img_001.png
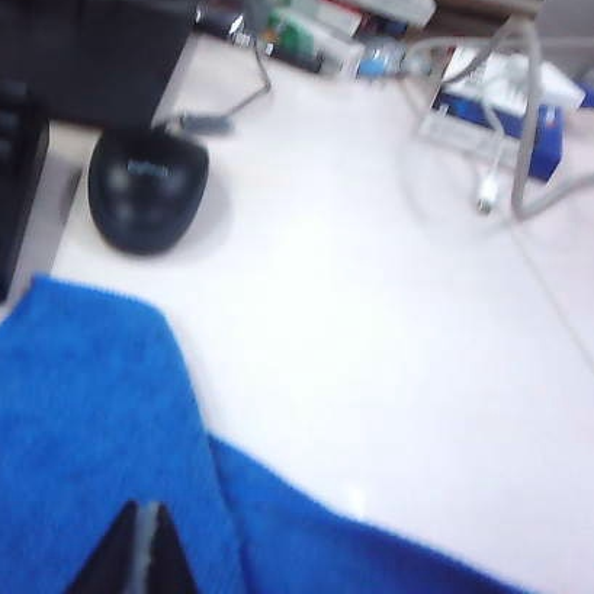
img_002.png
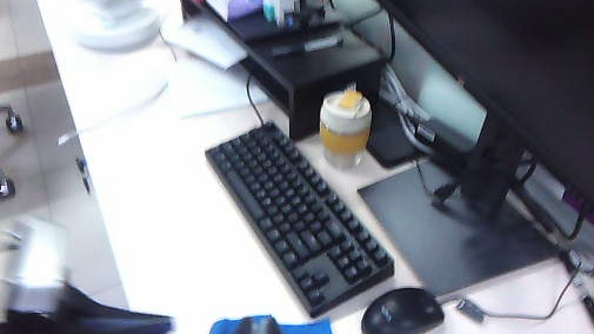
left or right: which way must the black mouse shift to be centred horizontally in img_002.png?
left
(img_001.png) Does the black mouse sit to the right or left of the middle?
left
